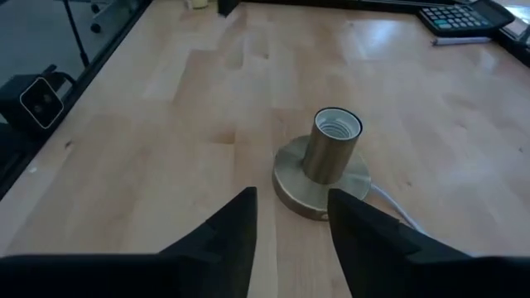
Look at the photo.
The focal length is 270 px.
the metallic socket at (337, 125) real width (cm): 3.8
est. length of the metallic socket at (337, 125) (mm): 71
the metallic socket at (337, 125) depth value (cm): 22.5
